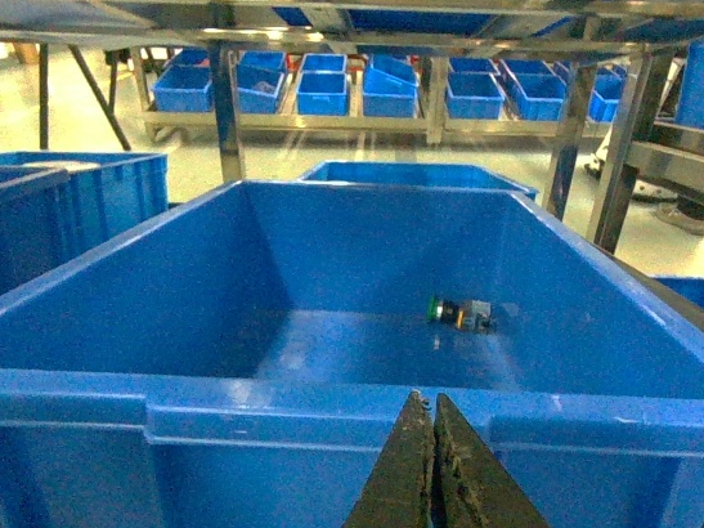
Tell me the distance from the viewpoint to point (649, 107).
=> 898 mm from the camera.
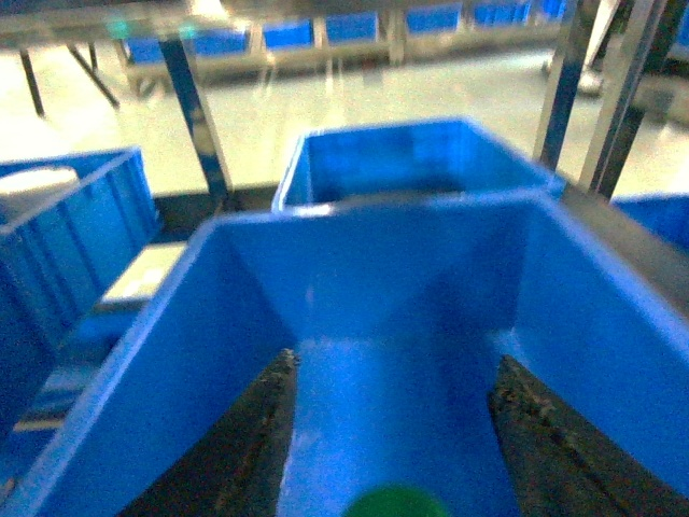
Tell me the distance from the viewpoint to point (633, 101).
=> 728 mm from the camera.
